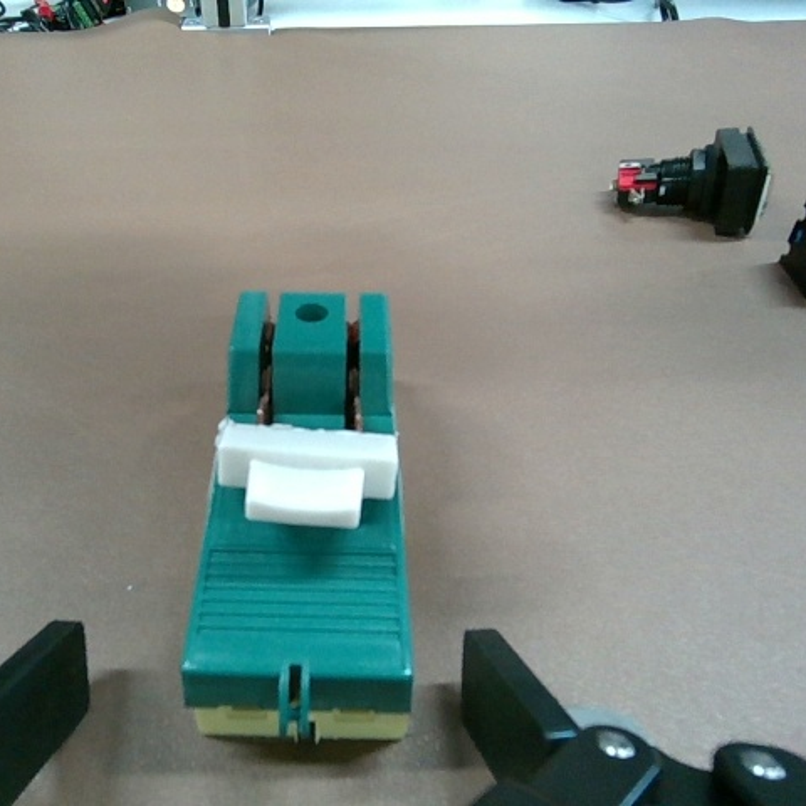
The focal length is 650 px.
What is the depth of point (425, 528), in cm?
17.8
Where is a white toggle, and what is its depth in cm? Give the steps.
Pixel: (304, 474)
Edges: (245, 491), (361, 499)
Size in pixels = sqrt((361 - 245)**2 + (499 - 491)**2) = 116 px
Actual size ~ 2.3 cm
Depth = focal length * actual size / size in pixels = 650 * 2.3 / 116 = 12.9 cm
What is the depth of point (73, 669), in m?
0.14
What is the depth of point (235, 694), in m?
0.12
